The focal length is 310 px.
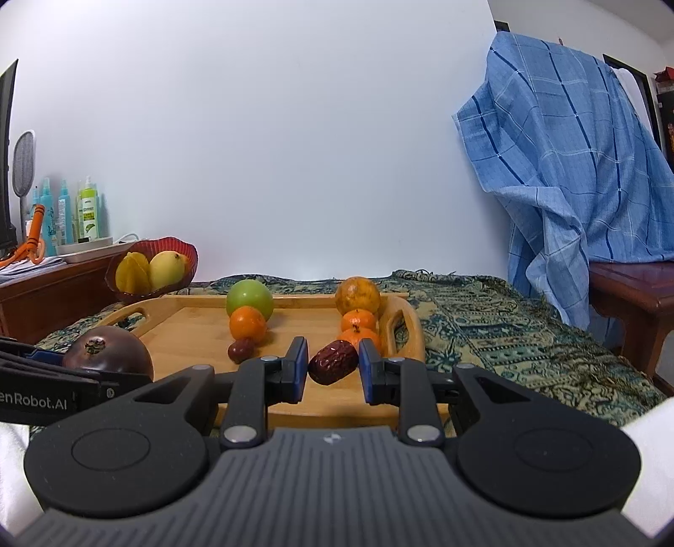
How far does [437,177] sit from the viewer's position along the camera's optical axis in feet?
2.390

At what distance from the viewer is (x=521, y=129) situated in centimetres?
59.1

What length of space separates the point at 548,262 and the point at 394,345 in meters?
0.413

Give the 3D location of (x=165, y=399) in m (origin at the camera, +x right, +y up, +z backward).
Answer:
(-0.047, -0.037, -0.074)

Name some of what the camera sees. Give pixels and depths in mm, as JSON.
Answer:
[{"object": "wrinkled red date", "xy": [332, 362], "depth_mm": 130}]

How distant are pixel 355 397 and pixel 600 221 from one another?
29.08 inches

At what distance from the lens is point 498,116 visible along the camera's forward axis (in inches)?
25.29

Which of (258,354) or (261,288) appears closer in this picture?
(258,354)

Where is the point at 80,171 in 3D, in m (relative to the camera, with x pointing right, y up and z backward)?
(-0.892, 0.342, -0.798)

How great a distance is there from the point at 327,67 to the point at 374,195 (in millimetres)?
365

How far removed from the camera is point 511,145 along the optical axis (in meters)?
0.641

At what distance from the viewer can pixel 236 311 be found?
12.81 inches

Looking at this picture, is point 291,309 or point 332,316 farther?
point 291,309

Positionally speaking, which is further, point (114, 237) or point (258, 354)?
point (114, 237)

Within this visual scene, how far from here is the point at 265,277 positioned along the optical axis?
0.679 m

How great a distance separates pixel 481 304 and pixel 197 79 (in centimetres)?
90.4

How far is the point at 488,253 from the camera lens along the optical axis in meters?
0.751

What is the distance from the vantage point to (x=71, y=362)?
0.434ft
